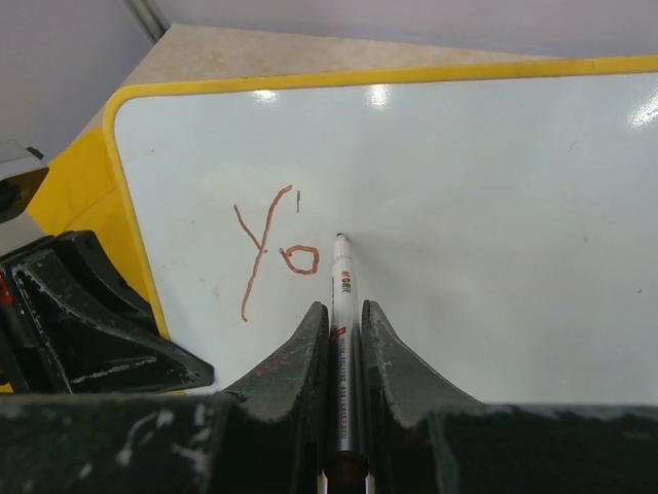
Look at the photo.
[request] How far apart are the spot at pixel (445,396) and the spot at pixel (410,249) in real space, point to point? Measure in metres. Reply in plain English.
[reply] The straight-line distance between the spot at pixel (445,396) and the spot at pixel (410,249) is 0.137 m.
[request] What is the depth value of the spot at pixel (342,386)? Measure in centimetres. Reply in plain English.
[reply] The range from the camera to the spot at pixel (342,386) is 10.2 cm.
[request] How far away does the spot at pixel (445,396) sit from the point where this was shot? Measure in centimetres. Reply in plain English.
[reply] The spot at pixel (445,396) appears at a camera distance of 7.6 cm.
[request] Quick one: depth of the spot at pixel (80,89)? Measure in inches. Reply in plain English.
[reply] The spot at pixel (80,89) has a depth from the camera of 27.0 in.
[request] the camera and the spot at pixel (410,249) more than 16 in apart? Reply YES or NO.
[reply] NO
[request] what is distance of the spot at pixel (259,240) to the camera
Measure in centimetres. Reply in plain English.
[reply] The spot at pixel (259,240) is at a depth of 23.0 cm.
